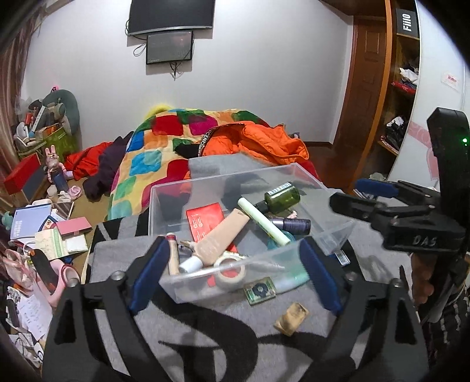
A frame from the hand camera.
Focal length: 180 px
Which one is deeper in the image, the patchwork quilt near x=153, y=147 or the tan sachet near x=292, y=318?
The patchwork quilt
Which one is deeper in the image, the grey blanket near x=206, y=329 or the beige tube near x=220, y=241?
The beige tube
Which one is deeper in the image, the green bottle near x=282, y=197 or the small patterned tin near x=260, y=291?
The green bottle
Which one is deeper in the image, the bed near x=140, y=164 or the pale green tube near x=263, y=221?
The bed
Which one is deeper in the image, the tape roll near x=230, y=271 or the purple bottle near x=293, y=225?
The purple bottle
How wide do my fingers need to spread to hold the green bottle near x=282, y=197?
About 1.6 in
